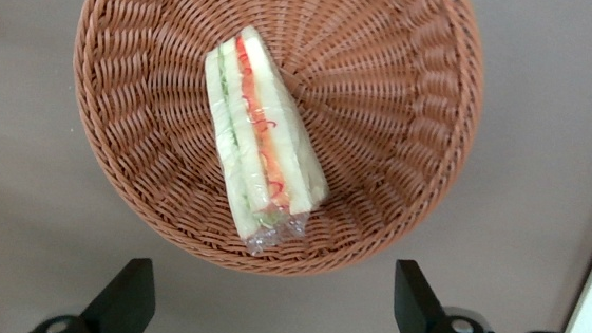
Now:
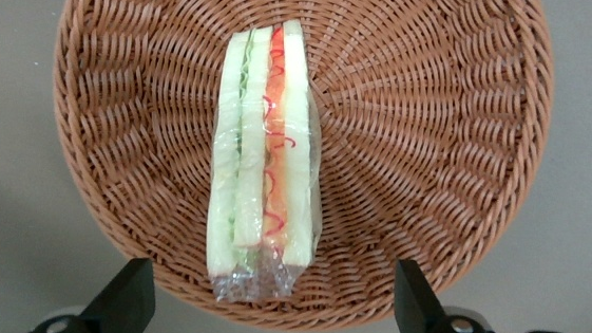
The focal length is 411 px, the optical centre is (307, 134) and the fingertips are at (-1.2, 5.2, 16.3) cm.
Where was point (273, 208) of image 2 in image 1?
[272, 176]
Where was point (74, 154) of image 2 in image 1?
[107, 162]
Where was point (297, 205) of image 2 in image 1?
[288, 169]
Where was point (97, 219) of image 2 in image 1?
[135, 210]
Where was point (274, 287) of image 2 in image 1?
[289, 232]
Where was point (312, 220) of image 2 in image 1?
[306, 176]
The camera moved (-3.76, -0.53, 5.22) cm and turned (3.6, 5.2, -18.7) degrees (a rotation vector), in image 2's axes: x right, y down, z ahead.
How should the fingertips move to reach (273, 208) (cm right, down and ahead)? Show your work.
Match in image 1: (272, 176)
Lens distortion: small
With the camera's turn undone = (272, 176) rotated by (-3.6, -5.2, 18.7) degrees = (218, 183)
Parallax in x = 218 - 273 = -55 px
Pixels from centre = 218 - 307 = -89 px
Depth = (focal length * move right - pixels from centre * move ahead) / parallax = (411 * (-3.76) - (-89) * 5.22) / (-55) = (-1545.36 - (-464.58)) / (-55) = -1080.78 / (-55) = 19.7 cm
Right of the camera = (x - centre x) * depth / focal length = (273 - 307) * 19.7 / 411 = -1.6 cm
Down from the camera = (y - centre y) * depth / focal length = (208 - 134) * 19.7 / 411 = 3.5 cm
From the fingertips = (right, down, depth) - fingertips = (-1.6, 3.5, 19.7) - (-1.2, 5.2, 16.3) = (-0.4, -1.7, 3.4) cm
Would closing now pinch that exact spot? no
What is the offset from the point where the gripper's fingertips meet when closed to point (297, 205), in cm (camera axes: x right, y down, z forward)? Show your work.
Match in image 1: (288, 169)
Lens distortion: small
With the camera's turn undone = (288, 169) rotated by (-3.6, -5.2, 18.7) degrees = (236, 181)
Parallax in x = 236 - 297 = -61 px
Pixels from centre = 236 - 307 = -71 px
Depth = (focal length * move right - pixels from centre * move ahead) / parallax = (411 * (-3.76) - (-71) * 5.22) / (-61) = (-1545.36 - (-370.62)) / (-61) = -1174.74 / (-61) = 19.3 cm
Right of the camera = (x - centre x) * depth / focal length = (297 - 307) * 19.3 / 411 = -0.5 cm
Down from the camera = (y - centre y) * depth / focal length = (205 - 134) * 19.3 / 411 = 3.3 cm
From the fingertips = (right, down, depth) - fingertips = (-0.5, 3.3, 19.3) - (-1.2, 5.2, 16.3) = (0.7, -1.9, 3.0) cm
Would closing now pinch that exact spot? no
